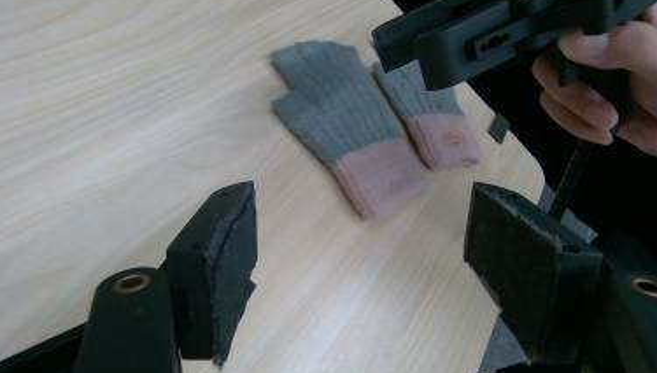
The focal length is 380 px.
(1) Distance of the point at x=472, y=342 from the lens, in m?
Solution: About 0.287 m.
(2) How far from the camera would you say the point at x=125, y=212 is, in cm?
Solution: It's 20.8 cm away.
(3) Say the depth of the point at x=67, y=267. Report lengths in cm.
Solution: It's 18.5 cm away.
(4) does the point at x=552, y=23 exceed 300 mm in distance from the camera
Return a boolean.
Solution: False
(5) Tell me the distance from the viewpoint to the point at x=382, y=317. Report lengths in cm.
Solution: Estimated at 25.8 cm.
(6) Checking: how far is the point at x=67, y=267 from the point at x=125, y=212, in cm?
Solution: roughly 3.8 cm
